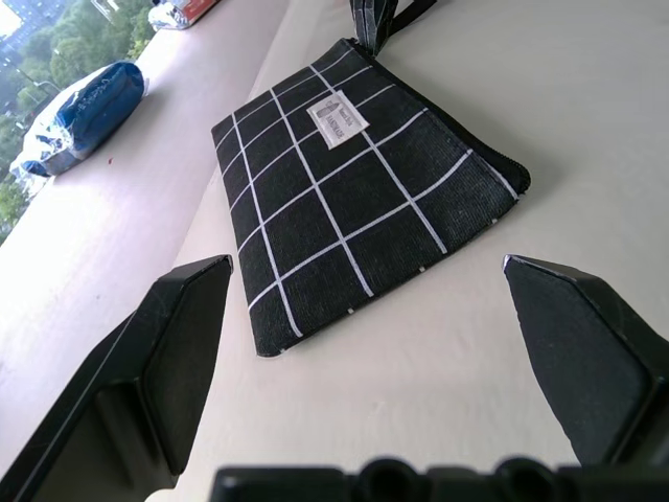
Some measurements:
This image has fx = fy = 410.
Of the spot at pixel 90,288 and the spot at pixel 432,185, the one in front from the camera's view is the spot at pixel 432,185.
Checking the spot at pixel 453,287 against the spot at pixel 375,172, the one with less depth is the spot at pixel 453,287.
distance from the spot at pixel 54,387 to the spot at pixel 375,172 is roughly 24.9 cm
The camera is separated from the spot at pixel 155,294 by 7.4 cm.
The distance of the spot at pixel 453,287 from the spot at pixel 155,294 is about 12.9 cm.
From the viewpoint of this photo, the spot at pixel 54,387 is 27.1 cm away.
